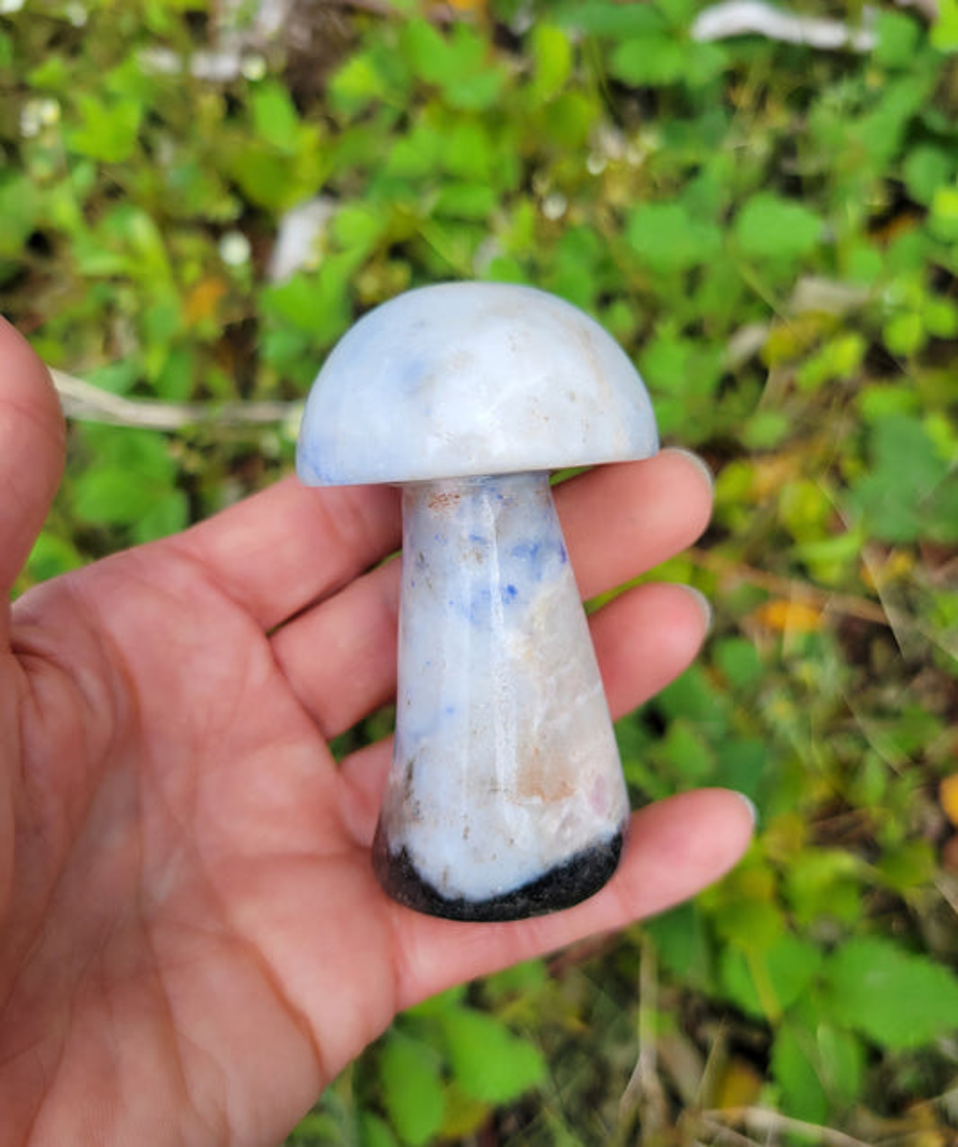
physical length of the mushroom cap: 4.3 centimetres
the stone mushroom measured length: 8.9 centimetres
dist the stone mushroom at (486,585) to the mushroom cap at (473,391): 3.0 centimetres
